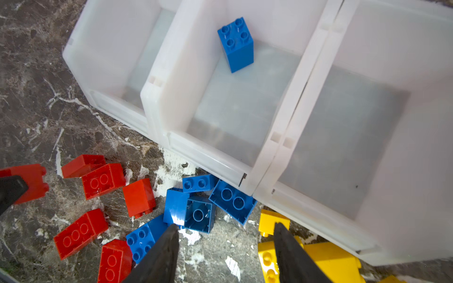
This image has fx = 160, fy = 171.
Operator: Suppose the gripper slides to the right. Is it moving toward the blue lego at column 236, row 39?
Robot: yes
Operator: Work out the camera-relative left/right, up/down and forward/back move that takes the blue lego at column 236, row 39 to the spot where the yellow lego at column 271, row 217 is.
Robot: right 3.8 cm, then down 18.2 cm, then forward 0.2 cm
